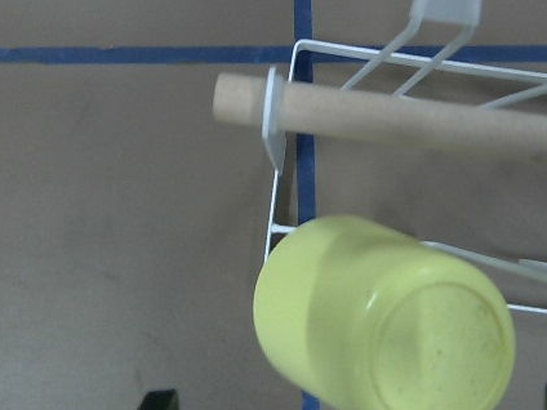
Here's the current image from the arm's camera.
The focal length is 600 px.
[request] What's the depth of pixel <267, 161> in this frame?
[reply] It's roughly 33.4 cm from the lens.
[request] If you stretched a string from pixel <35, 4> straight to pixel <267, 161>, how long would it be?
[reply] Roughly 15.8 cm in a straight line.
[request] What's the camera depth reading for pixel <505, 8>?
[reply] It's about 32.9 cm away.
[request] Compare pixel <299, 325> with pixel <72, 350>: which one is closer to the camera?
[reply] It looks like pixel <299, 325> is nearer.
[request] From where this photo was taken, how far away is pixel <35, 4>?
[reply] It's about 34.3 cm away.
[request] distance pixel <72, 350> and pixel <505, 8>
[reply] approx 30.6 cm
